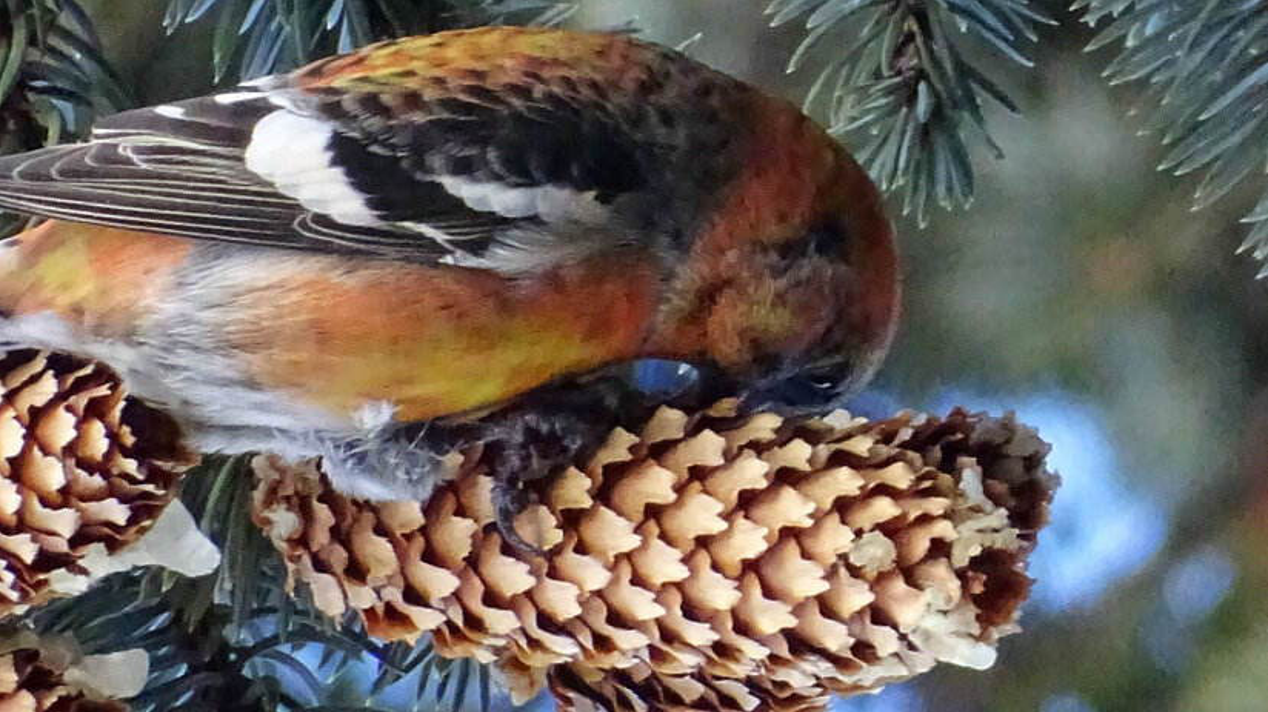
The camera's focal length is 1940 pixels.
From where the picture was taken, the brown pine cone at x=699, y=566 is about 20.1 centimeters away.
